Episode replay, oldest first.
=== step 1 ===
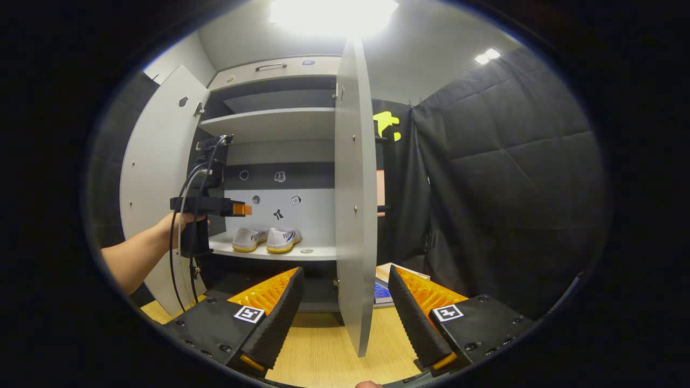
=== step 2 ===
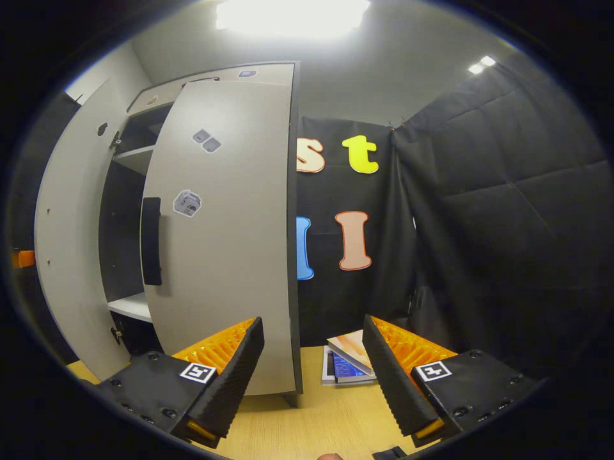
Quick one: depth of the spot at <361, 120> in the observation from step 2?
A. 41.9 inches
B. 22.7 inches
A.
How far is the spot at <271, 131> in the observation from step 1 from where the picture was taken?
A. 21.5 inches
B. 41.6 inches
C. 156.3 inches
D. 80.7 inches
A.
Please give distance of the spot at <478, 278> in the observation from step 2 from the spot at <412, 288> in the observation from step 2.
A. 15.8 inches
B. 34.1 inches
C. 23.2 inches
A.
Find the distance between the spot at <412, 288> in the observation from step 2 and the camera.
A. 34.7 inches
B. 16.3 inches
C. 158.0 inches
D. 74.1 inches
A.
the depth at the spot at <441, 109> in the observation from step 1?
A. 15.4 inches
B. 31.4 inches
B.
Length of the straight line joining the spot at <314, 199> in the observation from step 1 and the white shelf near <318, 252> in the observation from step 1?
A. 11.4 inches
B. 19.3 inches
A.
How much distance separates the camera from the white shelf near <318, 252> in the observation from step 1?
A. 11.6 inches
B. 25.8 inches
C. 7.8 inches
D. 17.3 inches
D.
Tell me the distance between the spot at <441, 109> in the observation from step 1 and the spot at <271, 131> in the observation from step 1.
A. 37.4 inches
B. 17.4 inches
A.
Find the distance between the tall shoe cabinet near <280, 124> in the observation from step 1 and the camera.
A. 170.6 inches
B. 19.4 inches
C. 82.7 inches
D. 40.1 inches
B.
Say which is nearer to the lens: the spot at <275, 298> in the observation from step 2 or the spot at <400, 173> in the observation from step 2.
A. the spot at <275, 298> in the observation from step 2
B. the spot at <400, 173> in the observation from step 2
A.
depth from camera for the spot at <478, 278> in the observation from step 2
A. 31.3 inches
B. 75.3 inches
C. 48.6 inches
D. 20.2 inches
D.
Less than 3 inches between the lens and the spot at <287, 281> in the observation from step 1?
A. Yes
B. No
B.
